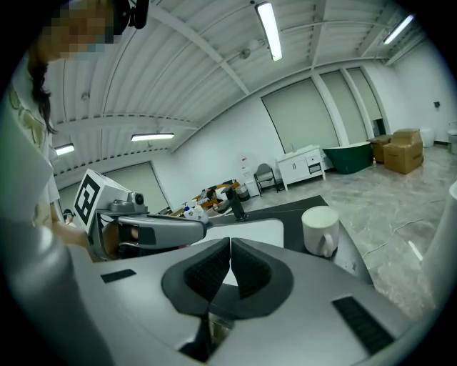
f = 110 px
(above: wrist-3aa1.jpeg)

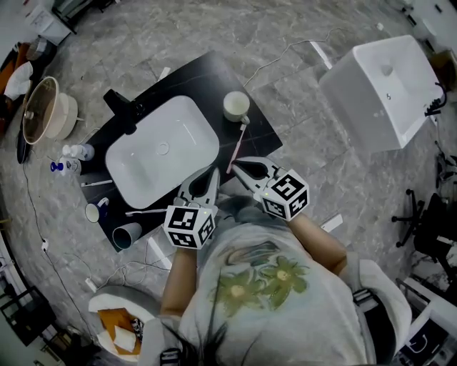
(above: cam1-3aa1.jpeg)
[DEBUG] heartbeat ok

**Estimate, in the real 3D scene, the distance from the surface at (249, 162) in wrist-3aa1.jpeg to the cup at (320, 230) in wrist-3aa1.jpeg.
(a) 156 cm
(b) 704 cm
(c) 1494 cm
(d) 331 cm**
d

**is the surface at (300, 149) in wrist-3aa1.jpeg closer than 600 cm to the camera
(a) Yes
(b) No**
a

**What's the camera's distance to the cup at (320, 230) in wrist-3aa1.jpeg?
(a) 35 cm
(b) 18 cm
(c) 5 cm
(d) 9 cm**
b

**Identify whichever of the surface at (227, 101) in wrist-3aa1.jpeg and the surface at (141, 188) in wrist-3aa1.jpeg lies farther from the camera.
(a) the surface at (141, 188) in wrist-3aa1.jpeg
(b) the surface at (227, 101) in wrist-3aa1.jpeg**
a

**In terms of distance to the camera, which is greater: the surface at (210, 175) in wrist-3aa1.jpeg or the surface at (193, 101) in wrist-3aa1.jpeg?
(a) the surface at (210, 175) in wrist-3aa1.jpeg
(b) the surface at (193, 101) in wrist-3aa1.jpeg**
a

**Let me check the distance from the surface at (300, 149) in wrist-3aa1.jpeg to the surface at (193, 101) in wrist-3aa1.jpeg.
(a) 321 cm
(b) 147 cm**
a

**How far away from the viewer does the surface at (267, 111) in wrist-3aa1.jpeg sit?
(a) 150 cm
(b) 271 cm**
b

